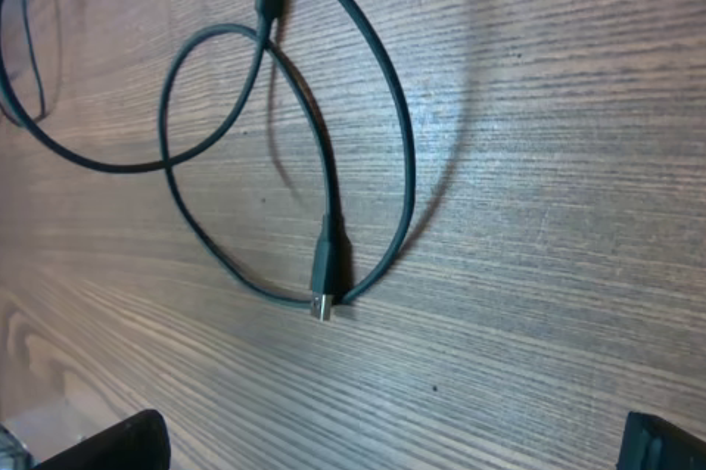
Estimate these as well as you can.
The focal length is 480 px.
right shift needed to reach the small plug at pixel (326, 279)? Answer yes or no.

No

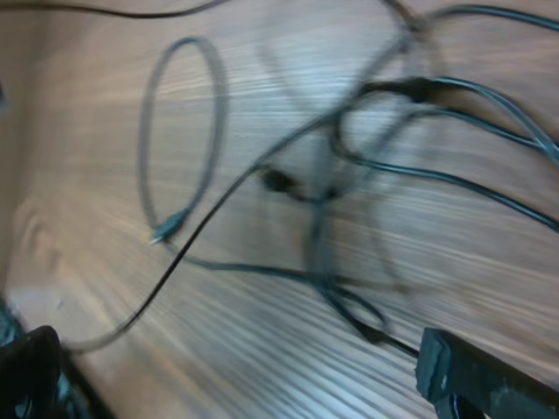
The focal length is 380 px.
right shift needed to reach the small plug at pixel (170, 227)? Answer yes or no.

No

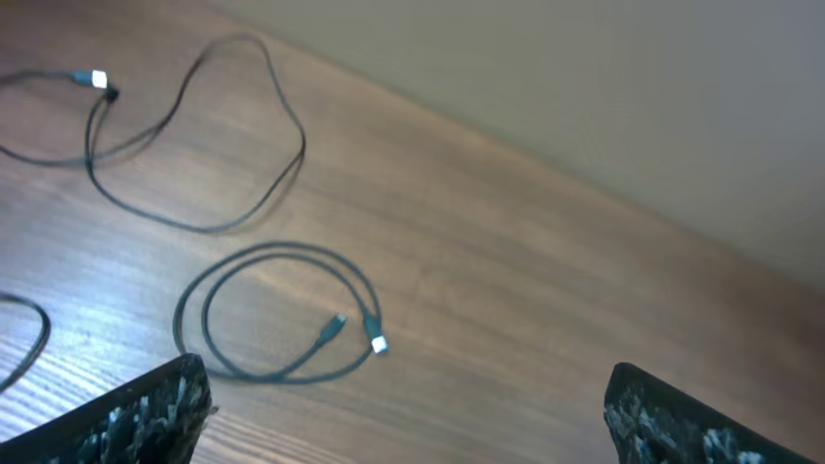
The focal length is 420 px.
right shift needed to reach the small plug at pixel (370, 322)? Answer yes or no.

No

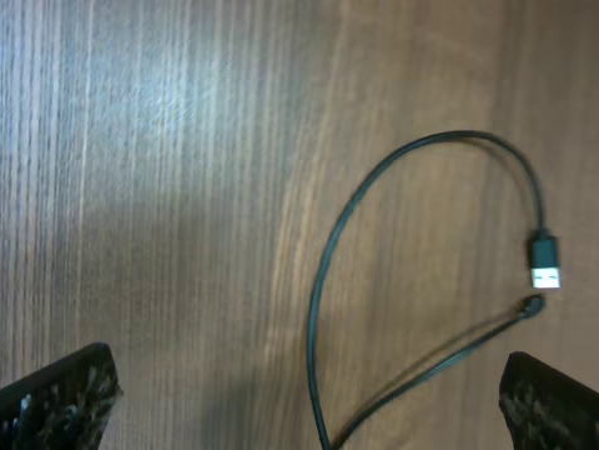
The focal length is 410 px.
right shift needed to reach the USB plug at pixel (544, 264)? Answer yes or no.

Yes

